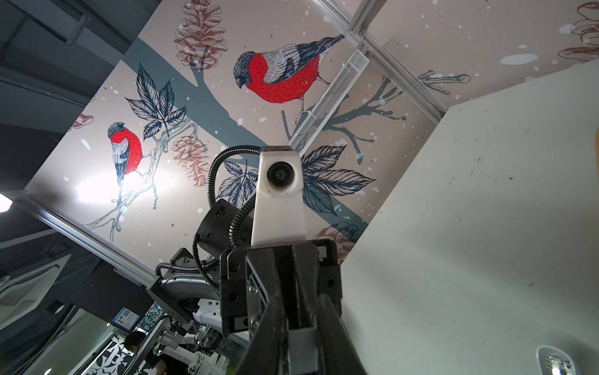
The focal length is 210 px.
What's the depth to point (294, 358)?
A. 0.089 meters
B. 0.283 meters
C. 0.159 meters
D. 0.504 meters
A
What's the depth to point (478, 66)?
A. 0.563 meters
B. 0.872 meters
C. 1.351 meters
A
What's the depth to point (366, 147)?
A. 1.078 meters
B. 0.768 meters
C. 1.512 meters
B
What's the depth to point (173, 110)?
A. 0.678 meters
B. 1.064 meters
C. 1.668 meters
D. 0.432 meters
A
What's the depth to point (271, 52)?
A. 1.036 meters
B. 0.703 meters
B
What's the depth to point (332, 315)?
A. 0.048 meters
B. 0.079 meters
B
